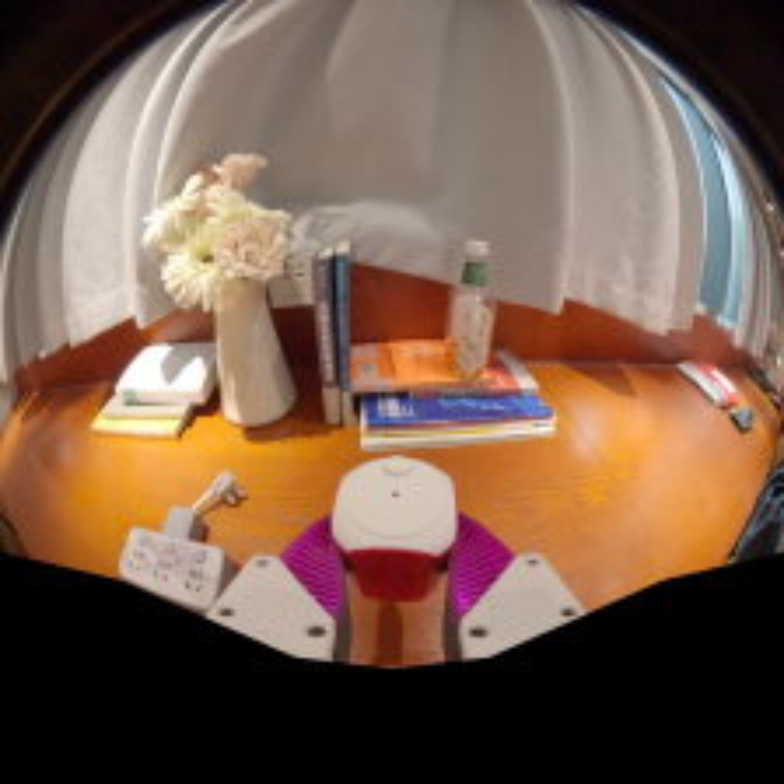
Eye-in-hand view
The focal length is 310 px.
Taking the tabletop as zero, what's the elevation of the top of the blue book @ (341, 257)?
about 24 cm
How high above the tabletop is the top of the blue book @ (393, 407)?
about 3 cm
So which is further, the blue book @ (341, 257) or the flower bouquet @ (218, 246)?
the blue book
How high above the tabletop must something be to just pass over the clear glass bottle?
about 24 cm
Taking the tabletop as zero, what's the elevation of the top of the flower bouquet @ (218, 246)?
about 38 cm
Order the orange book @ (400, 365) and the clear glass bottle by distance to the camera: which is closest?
the clear glass bottle
